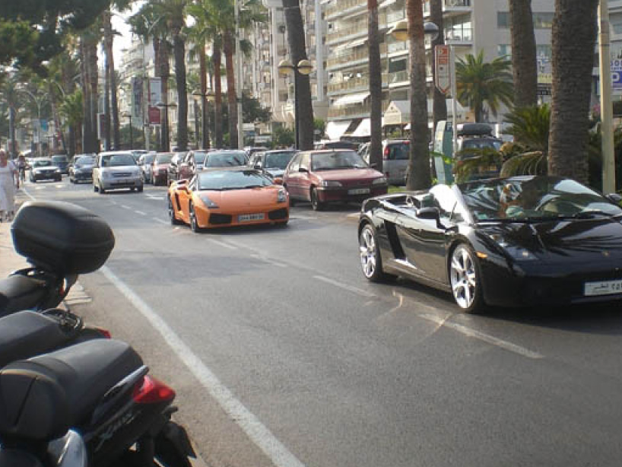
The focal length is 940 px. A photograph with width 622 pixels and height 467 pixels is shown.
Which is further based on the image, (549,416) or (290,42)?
(290,42)

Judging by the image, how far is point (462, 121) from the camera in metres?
71.7

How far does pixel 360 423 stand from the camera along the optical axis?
19.0 ft

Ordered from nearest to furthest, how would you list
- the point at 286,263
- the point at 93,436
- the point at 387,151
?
the point at 93,436
the point at 286,263
the point at 387,151

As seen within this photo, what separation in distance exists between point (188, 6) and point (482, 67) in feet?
68.1

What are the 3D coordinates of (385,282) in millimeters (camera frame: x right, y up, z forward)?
(934, -610, 11716)

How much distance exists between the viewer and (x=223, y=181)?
2133 centimetres

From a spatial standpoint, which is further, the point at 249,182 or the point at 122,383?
the point at 249,182

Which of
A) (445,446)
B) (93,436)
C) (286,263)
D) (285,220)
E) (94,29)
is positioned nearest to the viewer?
(93,436)

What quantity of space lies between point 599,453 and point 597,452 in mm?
18

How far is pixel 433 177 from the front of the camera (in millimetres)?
26505

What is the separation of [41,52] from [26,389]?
41.6m

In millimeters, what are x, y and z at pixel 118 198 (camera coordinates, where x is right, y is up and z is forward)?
(-7331, 1325, 36132)

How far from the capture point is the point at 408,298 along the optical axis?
10.5m

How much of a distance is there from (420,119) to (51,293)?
22154 millimetres

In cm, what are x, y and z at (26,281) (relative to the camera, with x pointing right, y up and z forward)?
(-164, -27, 550)

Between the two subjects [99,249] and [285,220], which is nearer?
[99,249]

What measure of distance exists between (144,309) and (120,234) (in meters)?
10.3

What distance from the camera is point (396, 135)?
6669 cm

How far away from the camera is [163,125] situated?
243ft

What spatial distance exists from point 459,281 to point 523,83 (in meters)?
10.6

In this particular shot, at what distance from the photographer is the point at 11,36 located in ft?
105

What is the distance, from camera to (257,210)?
66.5 feet
